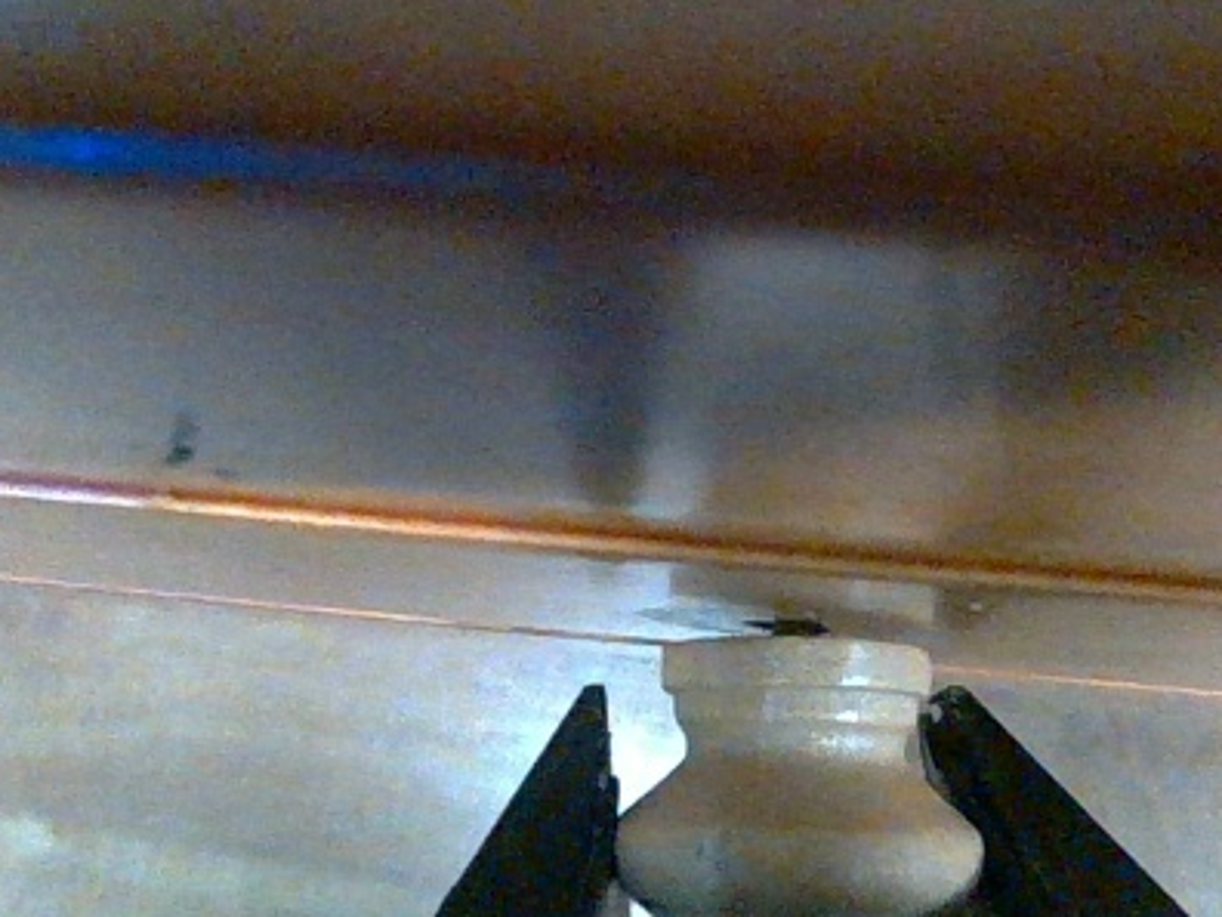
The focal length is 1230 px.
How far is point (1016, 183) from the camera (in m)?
0.046
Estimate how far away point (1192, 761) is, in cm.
40.6
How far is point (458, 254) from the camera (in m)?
0.054
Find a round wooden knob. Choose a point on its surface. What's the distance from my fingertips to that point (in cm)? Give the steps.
Where the fingertips would meet: pixel (742, 727), depth ≈ 10.0 cm
Round wooden knob: pixel (800, 795), depth ≈ 8.0 cm
Ahead = object depth - fingertip depth = 8.0 - 10.0 = -2.0 cm
Right of the fingertips ≈ 0.2 cm
Down from the fingertips ≈ 0.0 cm
Total distance = √(ahead² + right² + down²) = √((-2.0)² + 0.2² + 0.0²) = 2.0 cm
